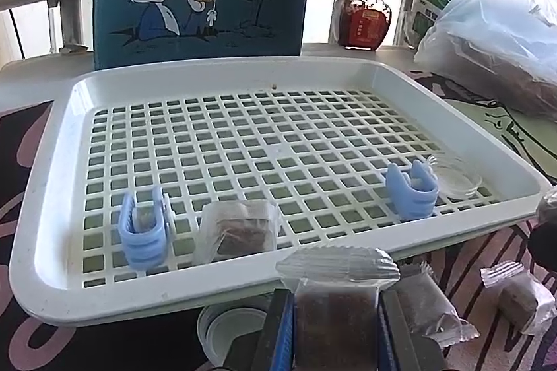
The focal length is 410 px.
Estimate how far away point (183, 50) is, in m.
0.43
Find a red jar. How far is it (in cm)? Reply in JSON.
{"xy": [360, 12], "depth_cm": 54.5}
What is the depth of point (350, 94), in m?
0.39
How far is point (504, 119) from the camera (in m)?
0.42
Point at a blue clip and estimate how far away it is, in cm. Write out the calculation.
Pixel: (414, 191)
Edge pixels: (388, 194), (438, 185)
Apparent size = sqrt((438 - 388)**2 + (194 - 185)**2) = 51 px
True size ~ 3.0 cm
Depth = focal length * true size / apparent size = 410 * 3.0 / 51 = 24.1 cm
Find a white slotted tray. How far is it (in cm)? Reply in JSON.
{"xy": [304, 134], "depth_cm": 30.5}
